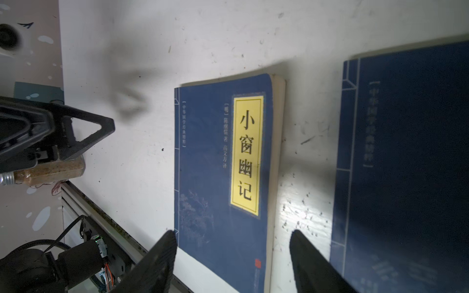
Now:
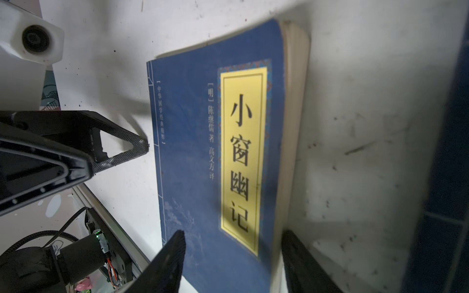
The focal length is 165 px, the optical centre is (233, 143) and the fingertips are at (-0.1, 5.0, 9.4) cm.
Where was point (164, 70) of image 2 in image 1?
[190, 94]
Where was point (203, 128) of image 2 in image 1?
[219, 132]
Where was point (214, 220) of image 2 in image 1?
[225, 199]
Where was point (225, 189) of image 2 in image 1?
[235, 173]
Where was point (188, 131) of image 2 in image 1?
[207, 135]
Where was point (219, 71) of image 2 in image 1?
[233, 97]
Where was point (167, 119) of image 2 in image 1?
[190, 128]
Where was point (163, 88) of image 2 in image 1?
[187, 106]
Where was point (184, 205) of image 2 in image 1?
[199, 193]
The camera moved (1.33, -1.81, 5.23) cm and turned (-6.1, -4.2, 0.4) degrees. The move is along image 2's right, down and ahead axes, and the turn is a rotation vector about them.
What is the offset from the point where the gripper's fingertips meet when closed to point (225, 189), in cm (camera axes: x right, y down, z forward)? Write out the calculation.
In image 1: (235, 173)
Lens distortion: small
With the camera's turn undone = (235, 173) rotated by (6.1, 4.2, -0.4) degrees = (247, 155)
Parallax in y = 155 − 189 = -34 px
Pixels from centre = 155 − 143 = 12 px
Depth = (focal length × move down − pixels from centre × move ahead) ÷ parallax = (165 × (-1.81) − 12 × 5.23) ÷ (-34) = (-298.65 − 62.76) ÷ (-34) = -361.41 ÷ (-34) = 10.6 cm
Right of the camera ≈ -0.5 cm
Down from the camera ≈ 2.8 cm
Offset = (right, down, depth) − fingertips = (-0.5, 2.8, 10.6) − (-0.1, 5.0, 9.4) = (-0.4, -2.2, 1.2) cm
Between the fingers? no
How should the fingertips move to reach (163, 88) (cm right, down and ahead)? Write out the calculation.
In image 1: (187, 106)
Lens distortion: small
With the camera's turn undone = (187, 106) rotated by (6.1, 4.2, -0.4) degrees = (198, 88)
Parallax in x = 198 − 163 = 35 px
Pixels from centre = 198 − 233 = -35 px
Depth = (focal length × move right − pixels from centre × move ahead) ÷ parallax = (165 × 1.33 − (-35) × 5.23) ÷ 35 = (219.45 − (-183.05)) ÷ 35 = 402.5 ÷ 35 = 11.5 cm
Right of the camera ≈ -4.9 cm
Down from the camera ≈ -3.6 cm
Offset = (right, down, depth) − fingertips = (-4.9, -3.6, 11.5) − (-0.1, 5.0, 9.4) = (-4.8, -8.6, 2.1) cm
Between the fingers? no
